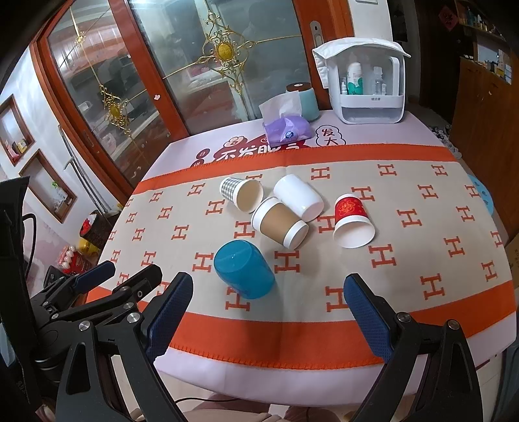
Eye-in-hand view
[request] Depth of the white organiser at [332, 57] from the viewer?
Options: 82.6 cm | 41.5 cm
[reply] 41.5 cm
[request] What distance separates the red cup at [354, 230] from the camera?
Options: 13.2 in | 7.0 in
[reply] 13.2 in
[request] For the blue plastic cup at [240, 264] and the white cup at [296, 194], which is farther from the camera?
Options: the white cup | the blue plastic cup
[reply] the white cup
